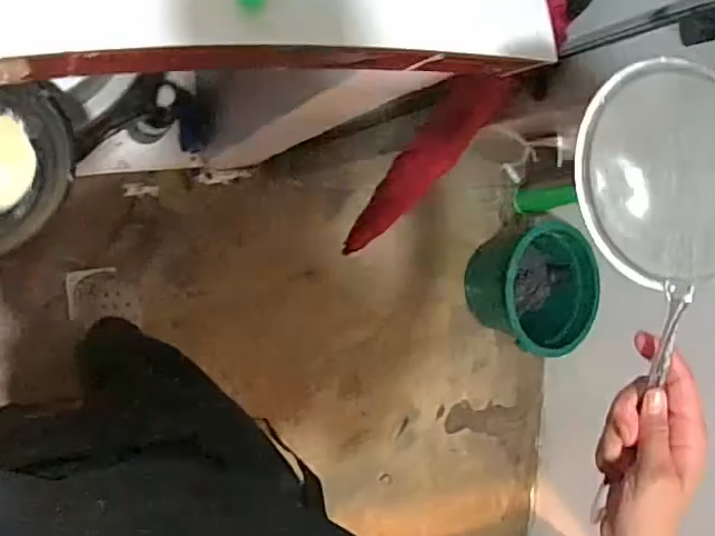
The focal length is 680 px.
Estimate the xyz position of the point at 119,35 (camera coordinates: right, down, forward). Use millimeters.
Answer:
(-139, -147, 388)

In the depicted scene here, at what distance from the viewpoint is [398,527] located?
1.477 metres

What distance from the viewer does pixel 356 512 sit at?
4.940 ft

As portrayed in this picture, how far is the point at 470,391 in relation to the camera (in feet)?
5.009

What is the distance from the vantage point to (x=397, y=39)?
1.577ft

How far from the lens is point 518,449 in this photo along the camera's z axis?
1.588 meters

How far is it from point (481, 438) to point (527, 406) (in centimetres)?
16.6

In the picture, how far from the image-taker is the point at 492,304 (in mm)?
1555

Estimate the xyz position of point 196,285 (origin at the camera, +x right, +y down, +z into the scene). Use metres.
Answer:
(-0.317, 0.035, 1.312)

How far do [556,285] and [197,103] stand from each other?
782mm

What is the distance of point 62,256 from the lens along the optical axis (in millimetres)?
1165

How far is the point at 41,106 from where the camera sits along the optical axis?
1.760 feet

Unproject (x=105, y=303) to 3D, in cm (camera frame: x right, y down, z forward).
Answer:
(-45.8, 6.5, 118.0)

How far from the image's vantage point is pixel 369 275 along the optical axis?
1.454 meters
